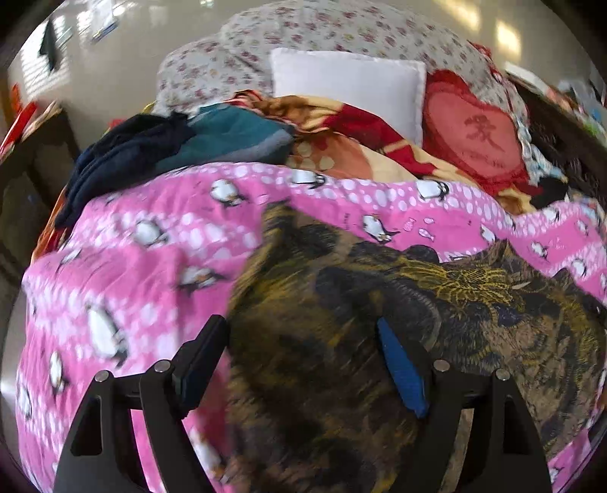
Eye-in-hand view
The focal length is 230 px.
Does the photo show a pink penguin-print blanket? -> Yes
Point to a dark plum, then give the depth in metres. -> No dark plum visible
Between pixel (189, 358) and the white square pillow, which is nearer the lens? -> Pixel (189, 358)
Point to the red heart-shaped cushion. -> (474, 137)
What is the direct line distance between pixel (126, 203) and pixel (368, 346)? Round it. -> Approx. 0.31 meters
